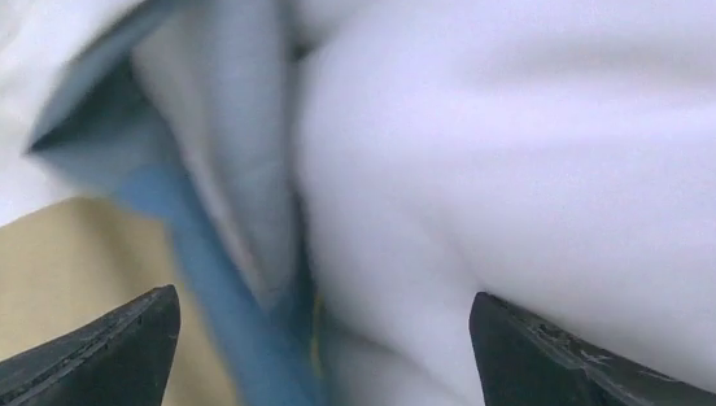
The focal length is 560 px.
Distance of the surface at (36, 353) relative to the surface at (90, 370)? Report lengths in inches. About 0.4 inches apart.
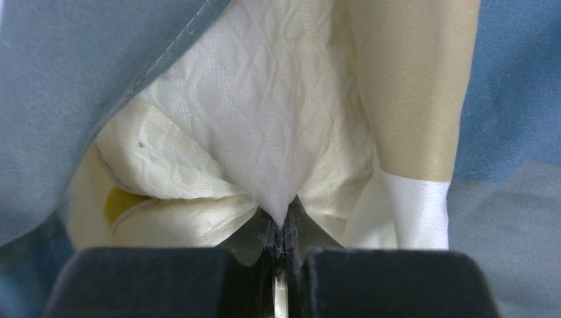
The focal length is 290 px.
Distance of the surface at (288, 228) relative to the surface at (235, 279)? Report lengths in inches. About 2.3 inches apart.
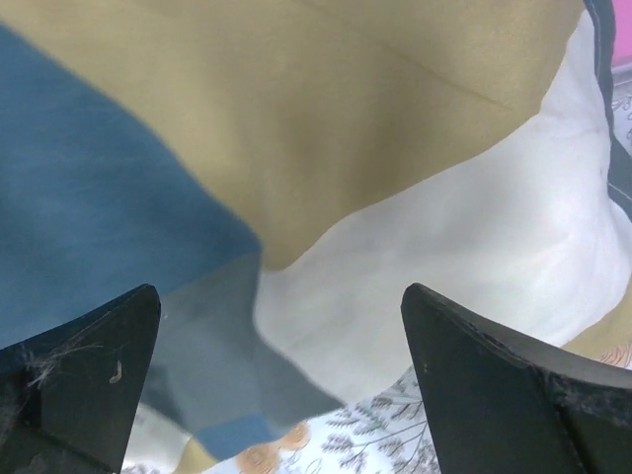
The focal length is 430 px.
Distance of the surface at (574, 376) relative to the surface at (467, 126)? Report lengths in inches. About 3.2 inches apart.
